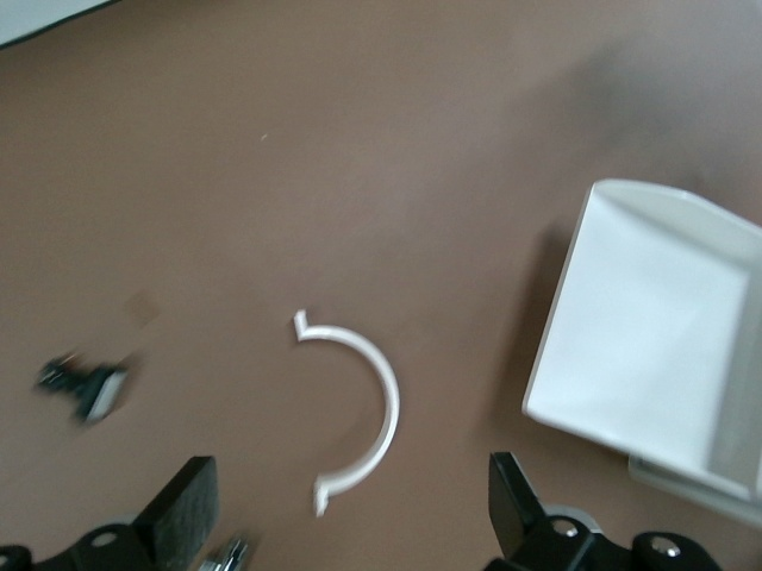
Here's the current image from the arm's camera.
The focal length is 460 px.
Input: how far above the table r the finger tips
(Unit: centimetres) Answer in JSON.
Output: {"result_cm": 31.8}
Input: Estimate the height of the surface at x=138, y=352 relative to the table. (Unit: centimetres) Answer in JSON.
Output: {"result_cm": 0.0}
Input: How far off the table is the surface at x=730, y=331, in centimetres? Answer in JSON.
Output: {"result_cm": 4.3}
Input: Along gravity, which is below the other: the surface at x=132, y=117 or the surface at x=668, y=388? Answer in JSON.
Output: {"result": "surface at x=132, y=117"}
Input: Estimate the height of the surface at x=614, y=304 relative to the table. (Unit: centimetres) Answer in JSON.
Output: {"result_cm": 4.6}
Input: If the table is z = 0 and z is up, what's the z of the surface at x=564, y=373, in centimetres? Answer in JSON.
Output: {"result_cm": 4.4}
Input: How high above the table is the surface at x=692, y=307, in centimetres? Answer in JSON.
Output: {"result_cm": 4.2}
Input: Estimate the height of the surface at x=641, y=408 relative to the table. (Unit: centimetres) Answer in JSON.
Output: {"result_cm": 3.9}
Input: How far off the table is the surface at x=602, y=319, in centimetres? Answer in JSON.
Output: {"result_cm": 4.6}
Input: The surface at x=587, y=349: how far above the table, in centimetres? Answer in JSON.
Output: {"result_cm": 4.5}
